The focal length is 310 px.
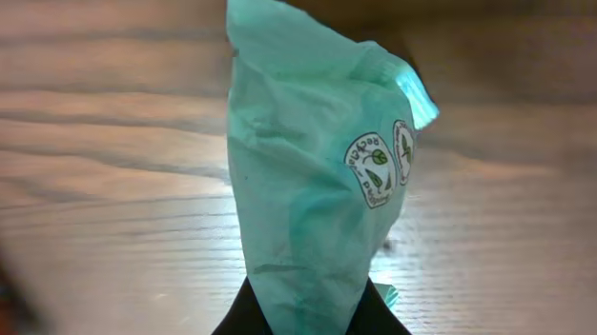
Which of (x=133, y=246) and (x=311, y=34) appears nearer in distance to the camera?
(x=311, y=34)

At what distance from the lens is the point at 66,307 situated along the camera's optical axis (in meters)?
0.157

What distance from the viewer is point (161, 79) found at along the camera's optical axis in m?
0.105

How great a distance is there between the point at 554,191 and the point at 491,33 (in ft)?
0.198

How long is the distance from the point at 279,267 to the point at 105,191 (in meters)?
0.097

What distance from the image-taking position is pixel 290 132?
0.072 m

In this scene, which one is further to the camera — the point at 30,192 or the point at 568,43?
the point at 30,192

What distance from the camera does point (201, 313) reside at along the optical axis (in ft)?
0.488

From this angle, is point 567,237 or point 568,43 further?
point 567,237

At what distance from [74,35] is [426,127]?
12.1 cm

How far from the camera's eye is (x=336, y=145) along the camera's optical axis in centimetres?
7.1

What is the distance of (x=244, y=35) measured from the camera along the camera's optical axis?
84mm

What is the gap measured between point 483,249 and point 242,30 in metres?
0.116

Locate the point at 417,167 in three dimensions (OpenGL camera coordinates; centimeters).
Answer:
(4.2, 0.0, -10.8)

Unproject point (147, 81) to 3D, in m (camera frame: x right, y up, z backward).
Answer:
(-0.052, 0.030, -0.106)

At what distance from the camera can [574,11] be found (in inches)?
3.37

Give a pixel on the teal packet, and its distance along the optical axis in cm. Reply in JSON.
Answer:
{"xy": [311, 168], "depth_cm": 6.9}

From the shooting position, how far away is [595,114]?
0.096 meters
